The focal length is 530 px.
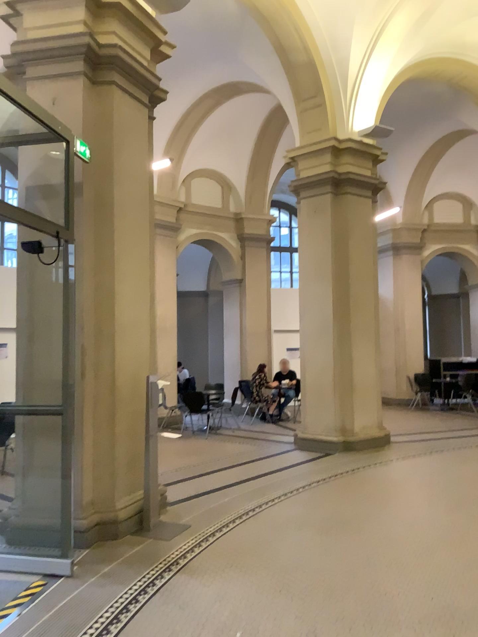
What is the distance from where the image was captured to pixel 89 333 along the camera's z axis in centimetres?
459

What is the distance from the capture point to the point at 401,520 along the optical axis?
467 centimetres

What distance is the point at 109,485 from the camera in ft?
15.1

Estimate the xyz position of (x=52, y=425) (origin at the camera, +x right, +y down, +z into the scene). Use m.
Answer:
(-1.58, 0.92, 4.48)

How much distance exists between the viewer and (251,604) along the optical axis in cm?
326

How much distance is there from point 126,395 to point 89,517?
1057 millimetres

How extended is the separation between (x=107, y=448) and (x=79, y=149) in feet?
8.42

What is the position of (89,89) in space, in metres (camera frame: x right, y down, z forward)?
(-1.31, -1.98, 4.62)

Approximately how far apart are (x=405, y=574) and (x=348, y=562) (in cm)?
40

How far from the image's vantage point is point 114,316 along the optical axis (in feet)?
15.7

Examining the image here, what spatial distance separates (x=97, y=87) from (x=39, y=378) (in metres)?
2.60

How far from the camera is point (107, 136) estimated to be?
4.84 metres

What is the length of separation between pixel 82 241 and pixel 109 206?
48 centimetres

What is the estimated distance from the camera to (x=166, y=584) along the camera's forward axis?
3.55 metres

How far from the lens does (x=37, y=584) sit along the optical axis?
3592mm

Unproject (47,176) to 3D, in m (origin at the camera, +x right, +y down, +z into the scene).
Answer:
(-1.64, -1.20, 4.54)

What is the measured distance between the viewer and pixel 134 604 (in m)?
3.29
